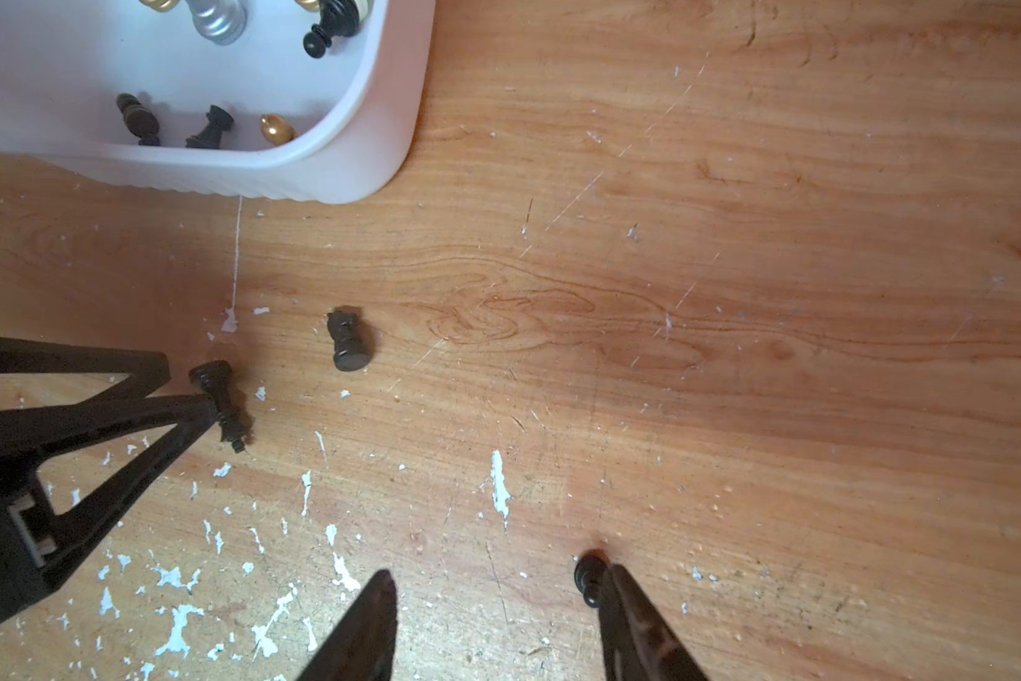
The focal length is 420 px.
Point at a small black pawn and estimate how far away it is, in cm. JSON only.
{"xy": [588, 577], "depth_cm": 17.8}
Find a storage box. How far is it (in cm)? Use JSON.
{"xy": [370, 144], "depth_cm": 18.4}
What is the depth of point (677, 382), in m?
0.19
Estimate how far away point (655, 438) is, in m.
0.19
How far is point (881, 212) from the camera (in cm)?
17.8
